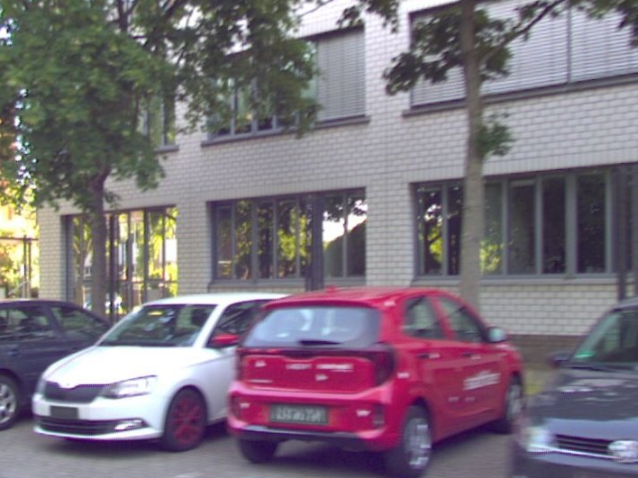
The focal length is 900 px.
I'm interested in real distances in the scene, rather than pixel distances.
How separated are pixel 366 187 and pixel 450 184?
186 centimetres

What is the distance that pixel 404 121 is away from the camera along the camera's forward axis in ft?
64.0

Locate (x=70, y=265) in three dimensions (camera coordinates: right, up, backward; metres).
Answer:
(-7.32, -0.72, -25.75)

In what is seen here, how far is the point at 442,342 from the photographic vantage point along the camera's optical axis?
7905mm

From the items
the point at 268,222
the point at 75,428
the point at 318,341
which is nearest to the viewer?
the point at 318,341

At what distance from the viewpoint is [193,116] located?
22.8m

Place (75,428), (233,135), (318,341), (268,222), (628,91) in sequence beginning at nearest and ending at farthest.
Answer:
(318,341)
(75,428)
(628,91)
(233,135)
(268,222)

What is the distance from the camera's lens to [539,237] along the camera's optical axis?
711 inches

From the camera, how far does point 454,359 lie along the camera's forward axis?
25.2 ft

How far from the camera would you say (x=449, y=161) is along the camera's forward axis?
18868 mm

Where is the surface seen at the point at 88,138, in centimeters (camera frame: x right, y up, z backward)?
(-316, 134, -1205)

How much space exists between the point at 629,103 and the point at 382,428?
39.6ft

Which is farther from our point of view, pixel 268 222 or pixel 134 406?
pixel 268 222

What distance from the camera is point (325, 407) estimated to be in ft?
22.7

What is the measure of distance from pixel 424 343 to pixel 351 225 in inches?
523

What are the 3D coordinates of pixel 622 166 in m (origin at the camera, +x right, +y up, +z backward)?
(5.31, 1.24, -17.10)

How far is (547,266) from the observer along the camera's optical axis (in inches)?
858

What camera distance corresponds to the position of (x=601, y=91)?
56.9ft

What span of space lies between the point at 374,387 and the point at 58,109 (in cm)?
669

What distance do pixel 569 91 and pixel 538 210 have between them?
2218 mm

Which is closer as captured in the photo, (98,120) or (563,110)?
(98,120)

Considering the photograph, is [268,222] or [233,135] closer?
[233,135]

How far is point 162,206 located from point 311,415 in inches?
664
